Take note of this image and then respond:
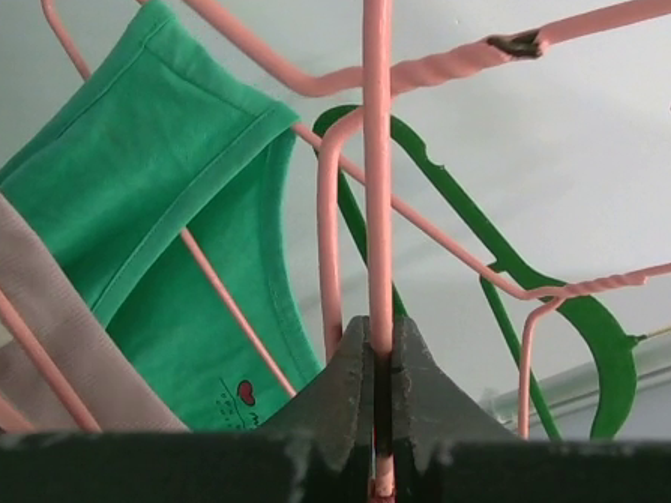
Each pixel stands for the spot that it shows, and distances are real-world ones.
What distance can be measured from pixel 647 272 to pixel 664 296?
63.4 cm

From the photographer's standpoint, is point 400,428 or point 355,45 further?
point 355,45

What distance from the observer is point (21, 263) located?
0.618ft

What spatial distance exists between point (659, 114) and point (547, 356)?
454 millimetres

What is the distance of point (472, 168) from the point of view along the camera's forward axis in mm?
489

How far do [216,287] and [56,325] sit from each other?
0.08m

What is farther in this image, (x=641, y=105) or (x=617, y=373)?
(x=641, y=105)

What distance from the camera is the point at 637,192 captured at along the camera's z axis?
0.53m

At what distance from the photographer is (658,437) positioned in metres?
0.86

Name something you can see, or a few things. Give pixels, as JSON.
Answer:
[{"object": "hanger", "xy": [377, 119]}]

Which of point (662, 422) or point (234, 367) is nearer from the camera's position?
point (234, 367)

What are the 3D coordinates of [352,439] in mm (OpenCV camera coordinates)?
(2, 24, 74)

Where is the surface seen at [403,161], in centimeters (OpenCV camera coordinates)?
(5.6, -7.4, 48.0)

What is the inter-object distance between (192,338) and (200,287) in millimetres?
31

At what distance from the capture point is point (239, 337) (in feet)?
0.91

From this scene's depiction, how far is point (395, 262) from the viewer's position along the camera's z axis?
23.38 inches

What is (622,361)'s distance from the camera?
1.132 ft

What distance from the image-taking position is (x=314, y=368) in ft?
0.91
